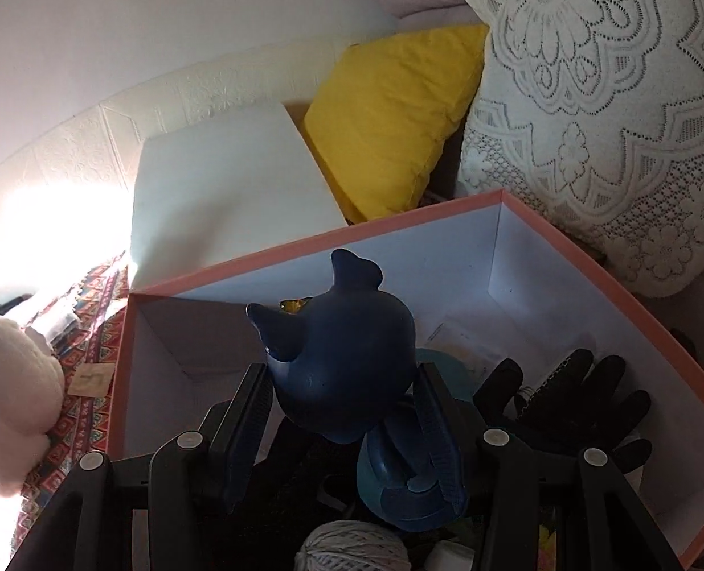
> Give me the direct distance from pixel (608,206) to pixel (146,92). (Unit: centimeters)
~77.4 cm
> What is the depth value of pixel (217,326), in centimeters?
27.7 cm or so.
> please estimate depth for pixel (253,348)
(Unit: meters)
Looks like 0.307 m.
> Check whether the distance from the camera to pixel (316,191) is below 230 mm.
no
